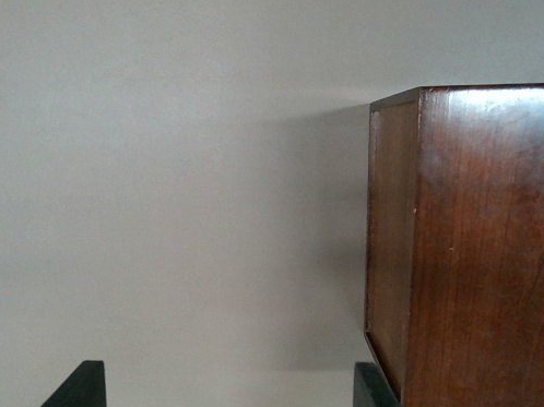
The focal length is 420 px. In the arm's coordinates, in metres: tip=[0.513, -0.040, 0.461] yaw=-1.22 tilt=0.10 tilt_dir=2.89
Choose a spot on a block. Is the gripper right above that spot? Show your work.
Block: at (484, 307)
Spot straight below the gripper: (266, 214)
Gap right in the image ≈ 0.221 m
Gap up in the image ≈ -0.065 m
Image right, in the arm's axes = (cos(yaw), sin(yaw)) = (cos(-1.22), sin(-1.22)) = (0.344, -0.939)
Image up, in the arm's axes = (-sin(yaw), cos(yaw)) = (0.939, 0.344)
Move = gap right · image right + gap up · image up = 0.221 · (0.344, -0.939) + (-0.065) · (0.939, 0.344) = (0.015, -0.230) m
New position = tip + move = (0.513, -0.040) + (0.015, -0.230) = (0.528, -0.270) m
Length of the move = √(0.015² + (-0.230)²) = 0.230 m
Lined up (within 0.02 m)? 0.230 ≥ 0.02, so no
